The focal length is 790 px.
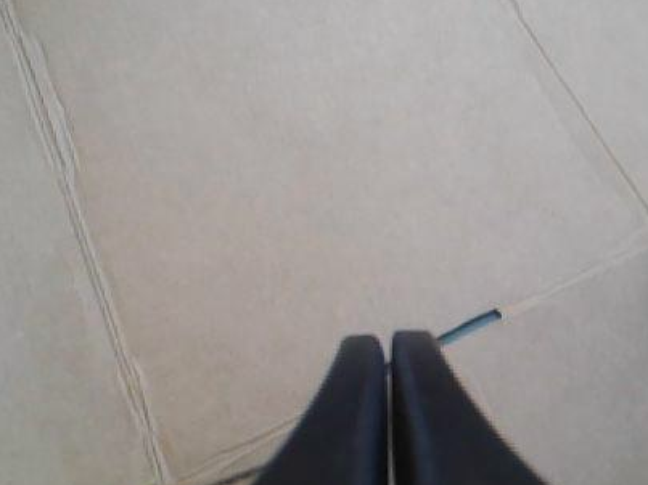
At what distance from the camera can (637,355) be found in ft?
0.79

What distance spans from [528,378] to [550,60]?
112mm

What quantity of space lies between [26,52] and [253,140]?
96mm

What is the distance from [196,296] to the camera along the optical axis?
26.6cm

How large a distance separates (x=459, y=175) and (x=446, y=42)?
0.173 ft

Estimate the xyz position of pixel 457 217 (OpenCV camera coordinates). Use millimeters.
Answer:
(44, -8, 261)

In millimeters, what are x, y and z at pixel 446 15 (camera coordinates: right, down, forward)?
(45, -84, 285)

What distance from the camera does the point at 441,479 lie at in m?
0.08

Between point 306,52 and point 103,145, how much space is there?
0.261 feet

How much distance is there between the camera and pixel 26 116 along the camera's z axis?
29.5 centimetres

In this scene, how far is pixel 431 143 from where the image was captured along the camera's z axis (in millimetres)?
271

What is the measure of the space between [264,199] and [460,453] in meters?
0.20

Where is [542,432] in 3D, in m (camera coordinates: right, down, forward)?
(0.065, 0.057, 0.238)

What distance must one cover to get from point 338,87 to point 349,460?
213 millimetres

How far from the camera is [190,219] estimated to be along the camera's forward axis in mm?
275

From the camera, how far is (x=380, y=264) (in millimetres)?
260

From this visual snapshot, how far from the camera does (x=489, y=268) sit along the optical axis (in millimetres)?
255

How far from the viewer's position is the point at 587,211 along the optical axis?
255 mm
